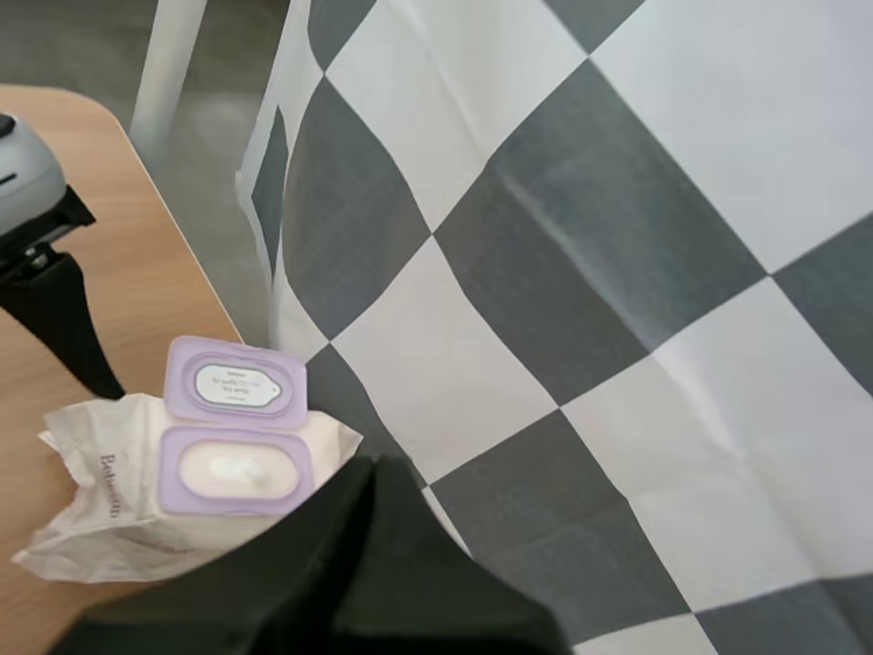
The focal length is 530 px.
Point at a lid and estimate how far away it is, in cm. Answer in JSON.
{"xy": [220, 381], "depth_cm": 42.3}
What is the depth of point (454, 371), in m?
0.406
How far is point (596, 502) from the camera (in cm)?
36.0
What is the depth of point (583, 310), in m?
0.328
